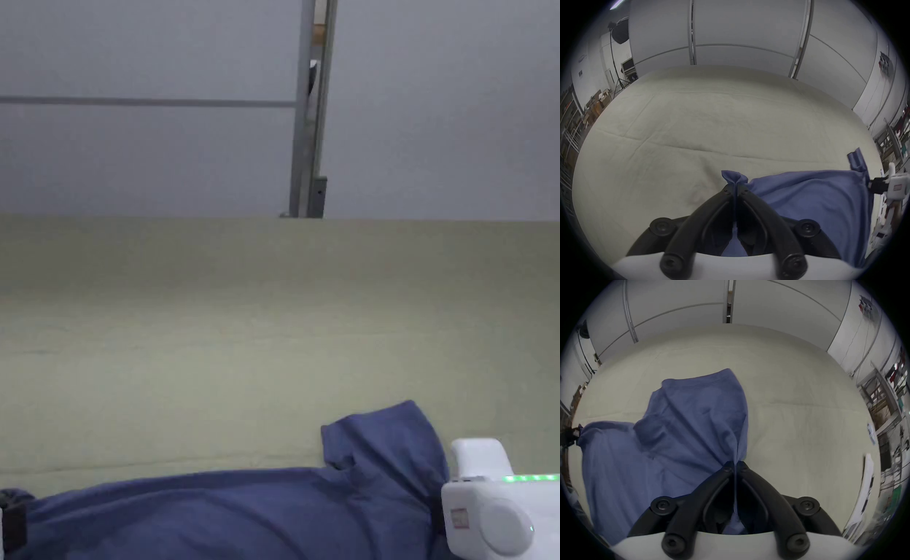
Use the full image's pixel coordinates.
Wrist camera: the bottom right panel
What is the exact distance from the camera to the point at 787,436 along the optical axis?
0.289m

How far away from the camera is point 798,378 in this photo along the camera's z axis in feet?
1.205

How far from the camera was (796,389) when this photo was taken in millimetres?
346
